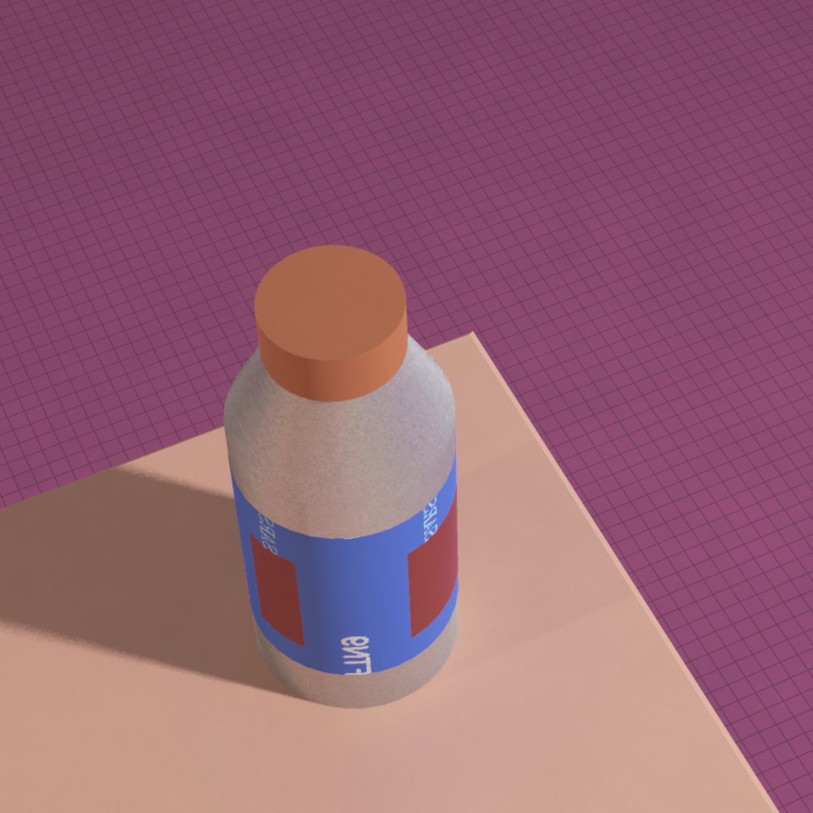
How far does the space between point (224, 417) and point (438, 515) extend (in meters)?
0.050

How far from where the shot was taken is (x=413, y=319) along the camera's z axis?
62.45 inches

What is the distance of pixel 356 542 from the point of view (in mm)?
467

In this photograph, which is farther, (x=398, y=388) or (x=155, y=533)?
(x=155, y=533)

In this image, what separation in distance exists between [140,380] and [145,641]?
3.400 feet

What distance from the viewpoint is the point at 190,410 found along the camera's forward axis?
1.541 meters

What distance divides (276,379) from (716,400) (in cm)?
111.3

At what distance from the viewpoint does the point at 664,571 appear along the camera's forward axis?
1.449 metres

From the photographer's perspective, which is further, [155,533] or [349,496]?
[155,533]

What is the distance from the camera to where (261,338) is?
443 millimetres

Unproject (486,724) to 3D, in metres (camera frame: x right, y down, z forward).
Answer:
(0.018, 0.073, 0.516)

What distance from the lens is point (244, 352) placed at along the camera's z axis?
1572 mm

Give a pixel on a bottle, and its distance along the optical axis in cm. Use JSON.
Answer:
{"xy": [345, 483], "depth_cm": 45.4}

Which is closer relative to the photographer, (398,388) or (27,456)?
(398,388)

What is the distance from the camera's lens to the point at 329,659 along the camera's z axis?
0.503 metres

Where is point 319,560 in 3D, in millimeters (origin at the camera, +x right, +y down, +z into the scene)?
(-18, 32, 472)

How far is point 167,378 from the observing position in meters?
1.559

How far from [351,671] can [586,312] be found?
1.095 meters
